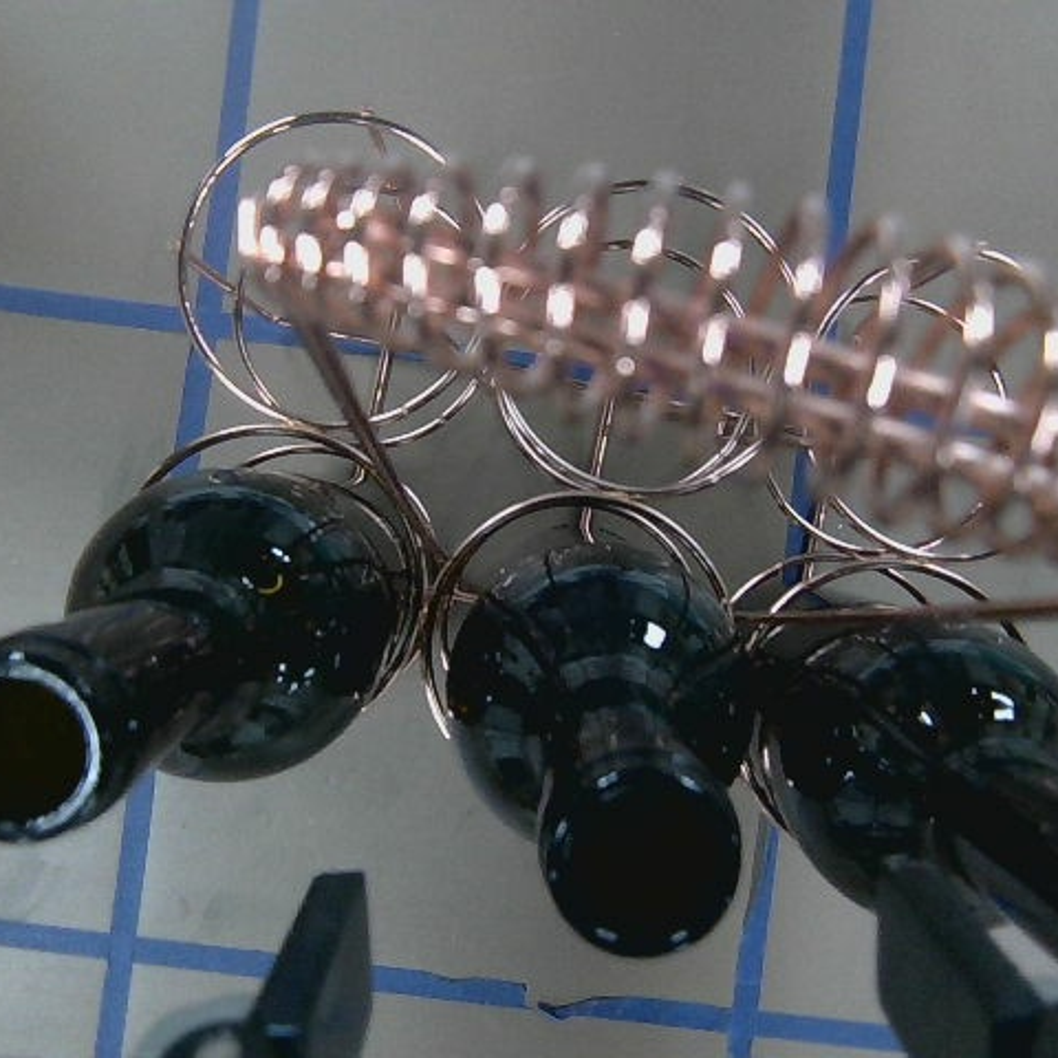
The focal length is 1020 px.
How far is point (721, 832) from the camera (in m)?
0.138
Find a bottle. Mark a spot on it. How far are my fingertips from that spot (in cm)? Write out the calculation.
Where the fingertips would meet: pixel (619, 905), depth: about 16.0 cm
Bottle: pixel (241, 605), depth: about 20.1 cm
Forward = object depth - fingertip depth = 20.1 - 16.0 = 4.1 cm
Right of the fingertips: about -7.2 cm
Down from the fingertips: about -4.4 cm
Total distance = sqrt(forward^2 + right^2 + down^2) = sqrt(4.1^2 + (-7.2)^2 + (-4.4)^2) = 9.4 cm
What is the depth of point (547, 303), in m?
0.076
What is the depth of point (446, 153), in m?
0.390
